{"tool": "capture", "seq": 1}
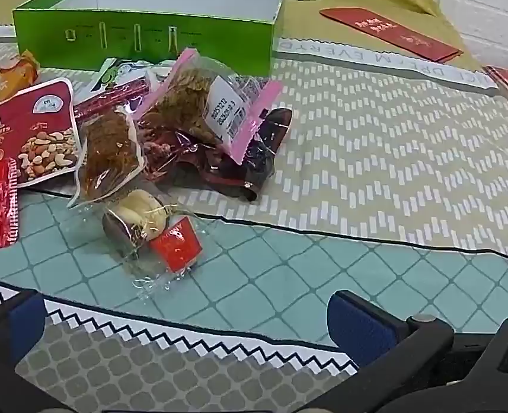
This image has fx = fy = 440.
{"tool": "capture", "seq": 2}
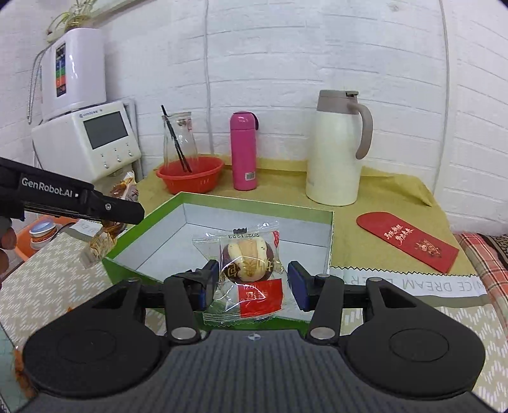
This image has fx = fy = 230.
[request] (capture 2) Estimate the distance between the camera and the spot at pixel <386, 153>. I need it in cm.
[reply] 55.2 centimeters
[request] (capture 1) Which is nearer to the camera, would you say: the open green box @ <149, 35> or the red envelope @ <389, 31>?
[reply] The open green box
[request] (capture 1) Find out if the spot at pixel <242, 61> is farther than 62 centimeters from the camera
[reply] No
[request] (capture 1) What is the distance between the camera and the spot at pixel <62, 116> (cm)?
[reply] 32.4 centimeters
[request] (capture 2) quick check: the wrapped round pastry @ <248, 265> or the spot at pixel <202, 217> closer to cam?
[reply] The wrapped round pastry @ <248, 265>
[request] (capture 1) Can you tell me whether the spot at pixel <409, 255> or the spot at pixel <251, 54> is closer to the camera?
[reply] The spot at pixel <409, 255>
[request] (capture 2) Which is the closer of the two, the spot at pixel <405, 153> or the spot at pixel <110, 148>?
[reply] The spot at pixel <405, 153>
